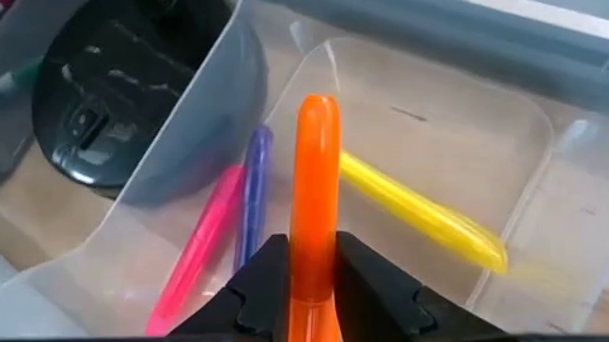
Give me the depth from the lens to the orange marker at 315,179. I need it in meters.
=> 0.099
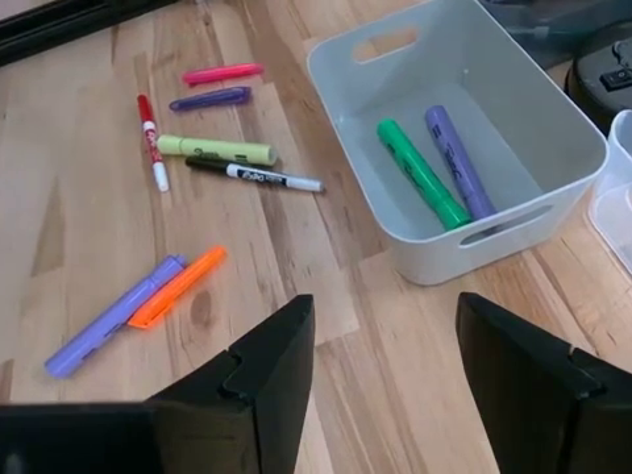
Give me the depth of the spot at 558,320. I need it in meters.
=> 0.264
